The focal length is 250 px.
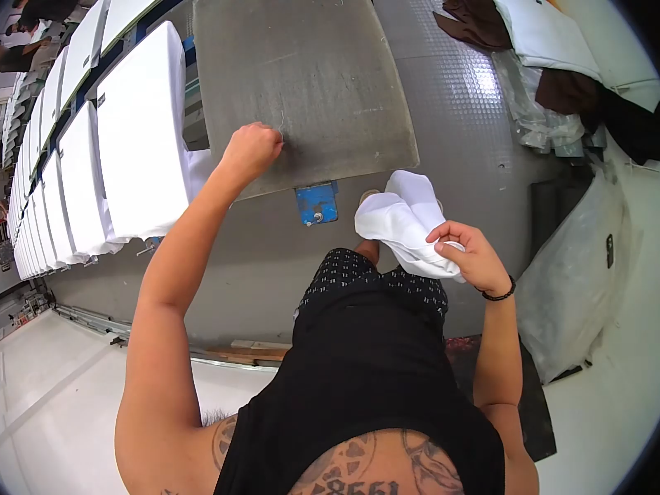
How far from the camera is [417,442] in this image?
0.153m

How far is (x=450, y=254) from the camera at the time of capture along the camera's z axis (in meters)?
0.327

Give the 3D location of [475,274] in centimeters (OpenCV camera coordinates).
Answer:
(20.1, 3.7, 30.7)

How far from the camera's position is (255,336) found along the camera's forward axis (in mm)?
1651

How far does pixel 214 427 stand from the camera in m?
0.155

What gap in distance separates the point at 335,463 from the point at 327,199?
415mm

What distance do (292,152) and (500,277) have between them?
40.5 centimetres

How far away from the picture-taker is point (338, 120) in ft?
1.340

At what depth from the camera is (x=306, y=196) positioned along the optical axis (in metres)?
0.474

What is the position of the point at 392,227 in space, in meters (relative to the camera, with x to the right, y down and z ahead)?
(0.140, -0.045, 0.560)

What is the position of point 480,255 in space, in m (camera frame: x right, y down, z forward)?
(0.209, 0.011, 0.308)

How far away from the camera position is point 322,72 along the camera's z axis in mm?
381

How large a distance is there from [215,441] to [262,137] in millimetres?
377

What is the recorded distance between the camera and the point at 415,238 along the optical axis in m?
0.462

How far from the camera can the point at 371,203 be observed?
2.180 ft
